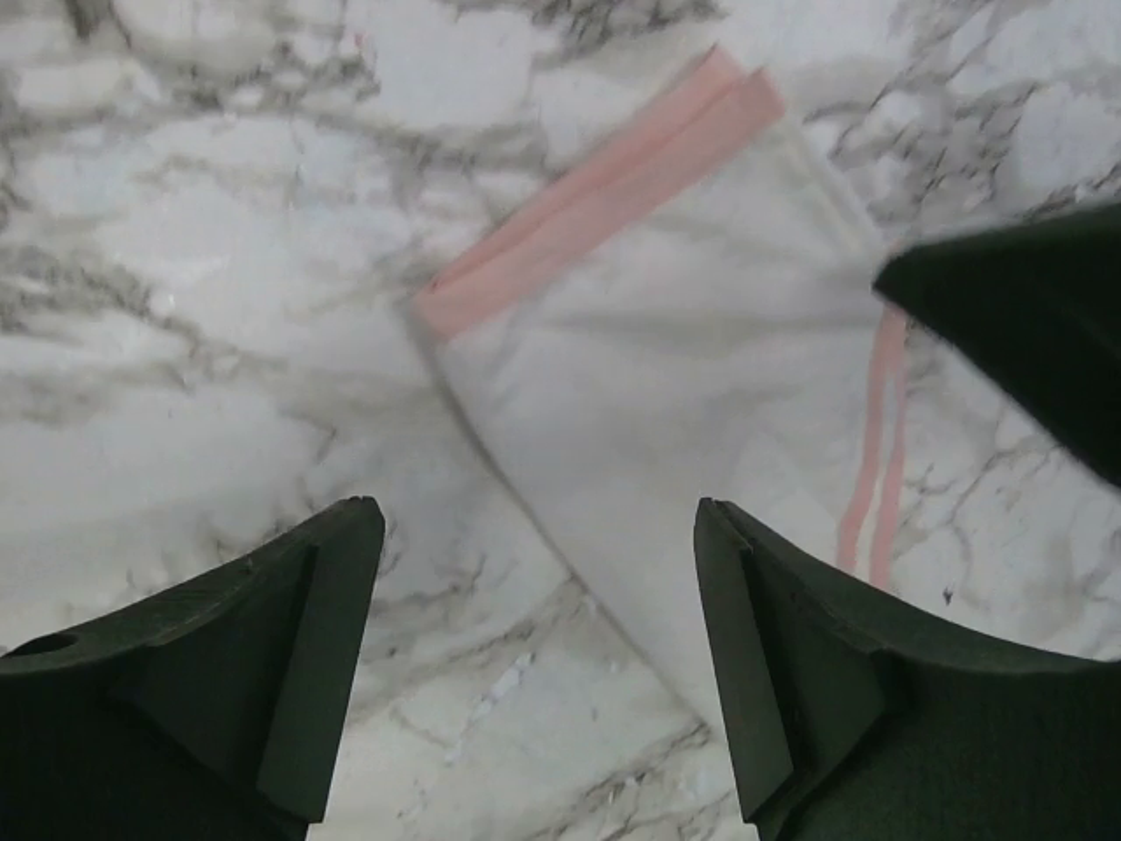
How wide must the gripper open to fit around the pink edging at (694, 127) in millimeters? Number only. 25
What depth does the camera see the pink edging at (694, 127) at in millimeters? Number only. 237
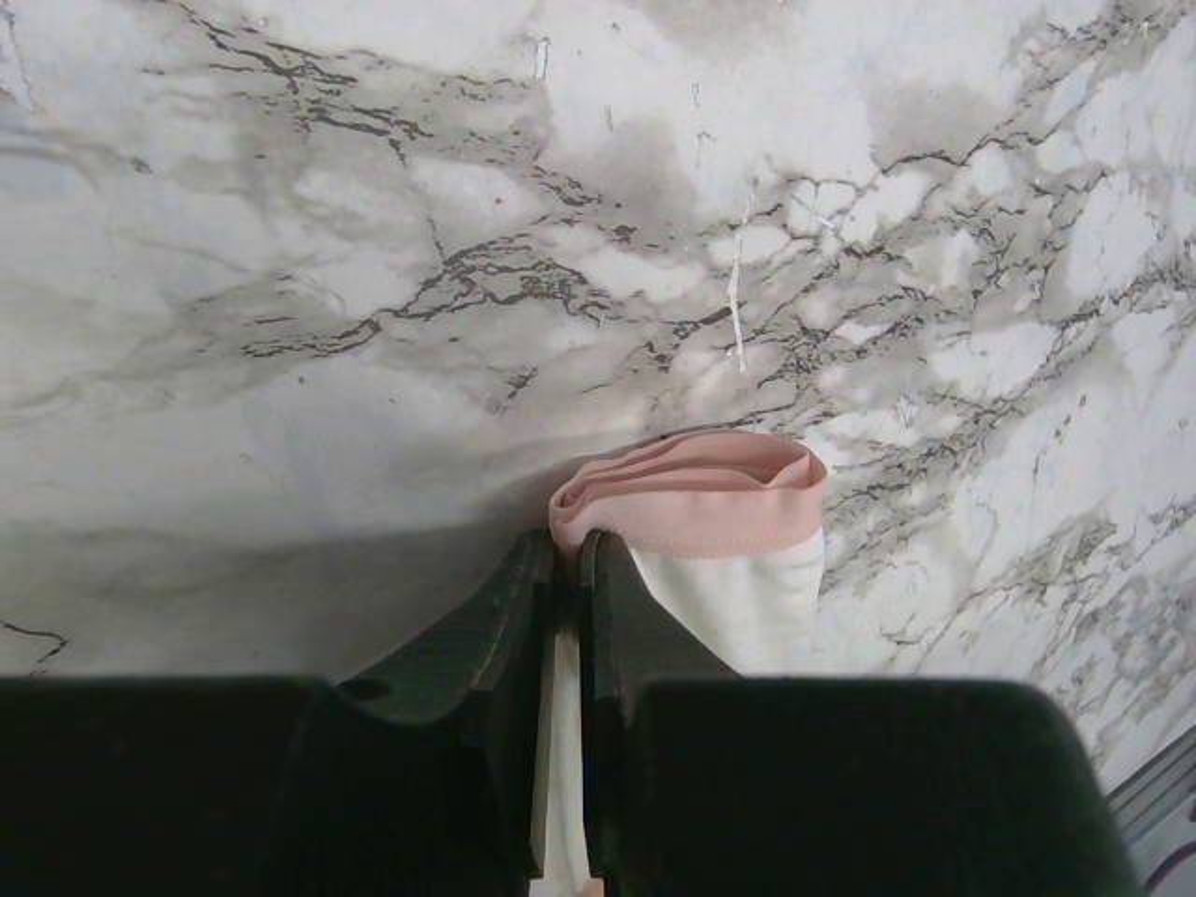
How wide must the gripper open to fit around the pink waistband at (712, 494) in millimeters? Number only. 27
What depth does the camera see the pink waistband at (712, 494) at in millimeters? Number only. 155
